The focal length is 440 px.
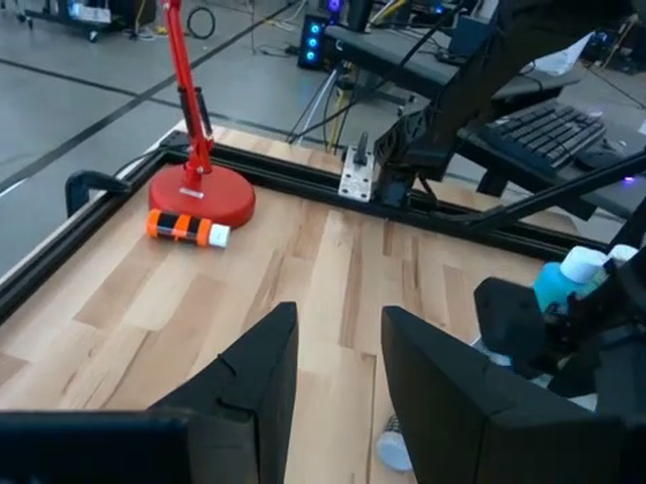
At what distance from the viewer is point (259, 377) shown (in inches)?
2.68

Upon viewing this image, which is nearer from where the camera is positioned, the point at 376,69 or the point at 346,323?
the point at 346,323

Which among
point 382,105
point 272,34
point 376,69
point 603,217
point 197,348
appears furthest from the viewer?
point 272,34

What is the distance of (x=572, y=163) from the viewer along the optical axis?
2.780 ft

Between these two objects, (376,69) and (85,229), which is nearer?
(85,229)

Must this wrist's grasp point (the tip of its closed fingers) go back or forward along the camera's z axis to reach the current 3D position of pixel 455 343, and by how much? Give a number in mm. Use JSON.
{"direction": "back", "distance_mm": 26}

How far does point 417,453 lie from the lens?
0.274 feet

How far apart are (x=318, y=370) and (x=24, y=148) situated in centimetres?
228.1

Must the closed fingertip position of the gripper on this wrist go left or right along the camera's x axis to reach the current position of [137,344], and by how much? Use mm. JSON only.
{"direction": "left", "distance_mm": 182}

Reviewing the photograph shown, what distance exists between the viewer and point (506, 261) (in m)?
0.673

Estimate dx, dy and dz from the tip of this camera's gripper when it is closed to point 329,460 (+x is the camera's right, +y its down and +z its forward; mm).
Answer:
(0, 163, 253)

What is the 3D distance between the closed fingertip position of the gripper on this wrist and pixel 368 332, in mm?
392

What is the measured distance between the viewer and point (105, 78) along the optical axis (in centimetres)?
293.5

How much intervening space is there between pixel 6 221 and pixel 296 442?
1.811 meters

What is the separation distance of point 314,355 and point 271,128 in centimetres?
264.5

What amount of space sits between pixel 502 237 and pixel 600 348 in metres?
0.404

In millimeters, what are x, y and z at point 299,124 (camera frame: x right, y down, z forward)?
(-170, -827, 3069)

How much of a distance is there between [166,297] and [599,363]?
39.4 cm

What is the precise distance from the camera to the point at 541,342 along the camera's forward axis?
0.320m

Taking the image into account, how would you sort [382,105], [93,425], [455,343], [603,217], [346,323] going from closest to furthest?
[93,425] → [455,343] → [346,323] → [603,217] → [382,105]

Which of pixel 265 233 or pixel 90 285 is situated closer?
pixel 90 285

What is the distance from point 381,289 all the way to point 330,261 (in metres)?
0.076

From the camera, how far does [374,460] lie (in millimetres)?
373

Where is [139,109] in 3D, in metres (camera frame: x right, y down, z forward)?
(-1.156, -0.833, 2.680)

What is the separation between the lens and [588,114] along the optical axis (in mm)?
1108

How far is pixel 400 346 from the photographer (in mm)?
91

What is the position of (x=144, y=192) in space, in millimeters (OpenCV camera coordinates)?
(-252, -69, 603)
